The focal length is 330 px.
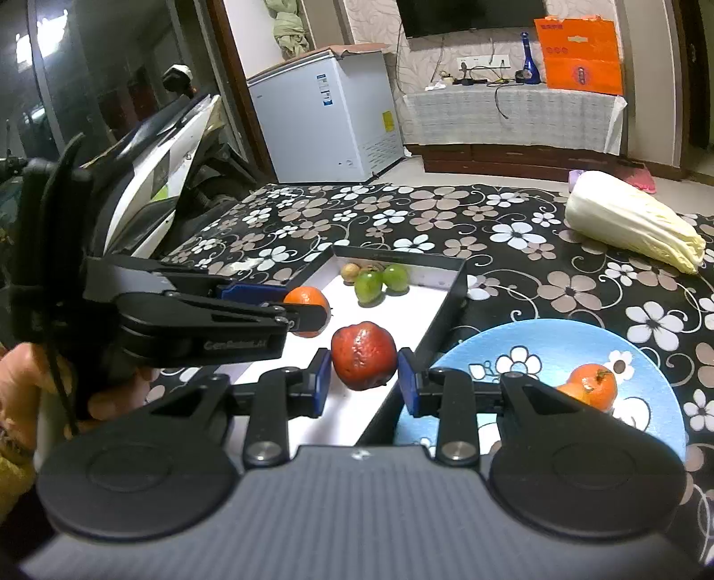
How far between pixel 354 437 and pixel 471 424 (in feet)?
0.630

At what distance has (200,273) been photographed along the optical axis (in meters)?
0.214

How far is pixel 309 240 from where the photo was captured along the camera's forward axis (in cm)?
52.9

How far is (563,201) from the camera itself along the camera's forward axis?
1.472ft

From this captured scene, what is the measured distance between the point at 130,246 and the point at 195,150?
0.446 meters

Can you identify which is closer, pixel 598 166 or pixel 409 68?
pixel 598 166

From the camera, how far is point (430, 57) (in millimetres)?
1808

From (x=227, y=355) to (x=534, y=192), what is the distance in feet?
1.719

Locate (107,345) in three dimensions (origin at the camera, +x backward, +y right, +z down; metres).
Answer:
(-0.119, -0.120, 0.033)

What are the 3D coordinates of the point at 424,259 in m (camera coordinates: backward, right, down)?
(-0.341, 0.065, -0.015)

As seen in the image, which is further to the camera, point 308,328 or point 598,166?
point 598,166

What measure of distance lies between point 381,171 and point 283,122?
742mm

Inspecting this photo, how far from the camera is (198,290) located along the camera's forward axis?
208 mm

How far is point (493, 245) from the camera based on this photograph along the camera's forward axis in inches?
15.57

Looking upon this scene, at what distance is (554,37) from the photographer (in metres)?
1.045

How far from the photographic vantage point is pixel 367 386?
0.133 metres

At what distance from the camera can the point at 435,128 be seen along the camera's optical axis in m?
1.727

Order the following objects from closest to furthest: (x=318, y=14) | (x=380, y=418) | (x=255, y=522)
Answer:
(x=255, y=522) < (x=380, y=418) < (x=318, y=14)

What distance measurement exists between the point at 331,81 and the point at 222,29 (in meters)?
0.995

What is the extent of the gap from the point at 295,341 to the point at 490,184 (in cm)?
159.1

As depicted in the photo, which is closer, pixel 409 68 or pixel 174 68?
pixel 174 68

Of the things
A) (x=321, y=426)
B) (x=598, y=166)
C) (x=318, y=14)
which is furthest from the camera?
(x=318, y=14)

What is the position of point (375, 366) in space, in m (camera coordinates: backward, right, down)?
(-0.132, 0.005, 0.038)
